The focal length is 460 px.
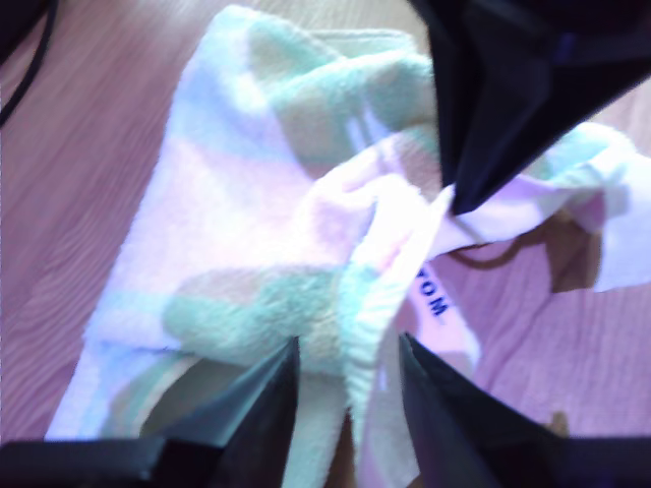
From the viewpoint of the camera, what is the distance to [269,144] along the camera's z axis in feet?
0.717

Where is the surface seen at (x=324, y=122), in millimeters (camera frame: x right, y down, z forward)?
(-3, -57, 207)

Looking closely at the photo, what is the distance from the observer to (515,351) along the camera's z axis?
0.187 metres

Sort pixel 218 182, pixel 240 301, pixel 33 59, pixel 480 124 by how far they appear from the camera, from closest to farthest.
pixel 480 124 → pixel 240 301 → pixel 218 182 → pixel 33 59

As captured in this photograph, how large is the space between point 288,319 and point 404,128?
0.099 meters

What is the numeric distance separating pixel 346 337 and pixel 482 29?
92 millimetres

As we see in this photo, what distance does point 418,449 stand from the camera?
0.112m

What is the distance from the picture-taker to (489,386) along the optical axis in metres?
0.183

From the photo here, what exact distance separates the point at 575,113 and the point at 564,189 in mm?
39

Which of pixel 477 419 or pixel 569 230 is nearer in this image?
pixel 477 419

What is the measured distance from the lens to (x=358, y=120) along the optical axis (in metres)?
0.203

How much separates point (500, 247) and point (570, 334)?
45 mm

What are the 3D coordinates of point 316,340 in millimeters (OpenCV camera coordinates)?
(-6, 33, 169)

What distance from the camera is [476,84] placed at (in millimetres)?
137

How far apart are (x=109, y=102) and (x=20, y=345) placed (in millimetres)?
141

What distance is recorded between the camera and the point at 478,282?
198mm

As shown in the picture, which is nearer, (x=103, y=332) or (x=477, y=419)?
(x=477, y=419)

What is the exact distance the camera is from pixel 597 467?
0.172ft

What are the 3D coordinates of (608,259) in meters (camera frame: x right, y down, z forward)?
(0.107, 0.004, 0.179)

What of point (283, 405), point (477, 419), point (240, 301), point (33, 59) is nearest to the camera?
point (477, 419)

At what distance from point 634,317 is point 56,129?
1.012ft

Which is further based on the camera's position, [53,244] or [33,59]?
[33,59]

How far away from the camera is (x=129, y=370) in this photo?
0.199 m
